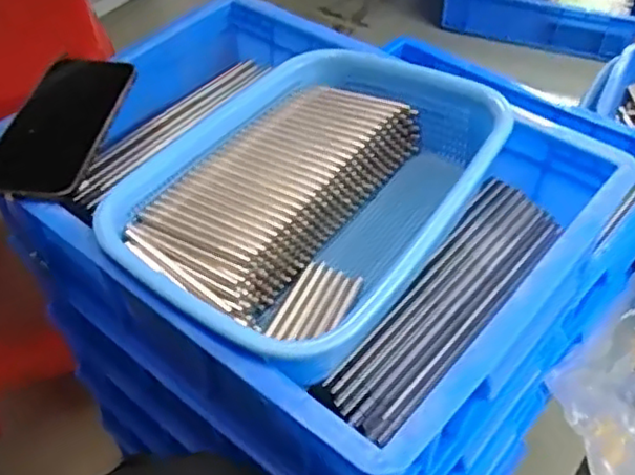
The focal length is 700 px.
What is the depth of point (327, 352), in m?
0.477
